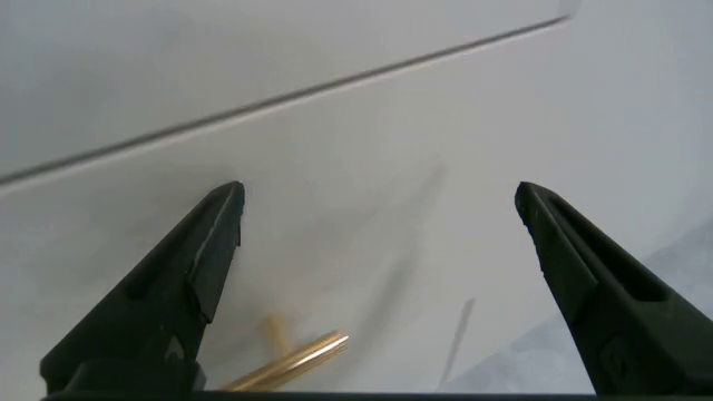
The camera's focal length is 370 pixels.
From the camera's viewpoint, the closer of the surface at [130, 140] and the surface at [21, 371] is the surface at [130, 140].
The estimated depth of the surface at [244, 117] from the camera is 14.2 cm.
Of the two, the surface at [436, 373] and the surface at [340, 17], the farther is the surface at [436, 373].
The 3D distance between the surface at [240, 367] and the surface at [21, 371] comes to 11.1 cm.
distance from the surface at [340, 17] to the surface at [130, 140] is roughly 8.8 cm
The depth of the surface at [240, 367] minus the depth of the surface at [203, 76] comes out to 11.0 cm.
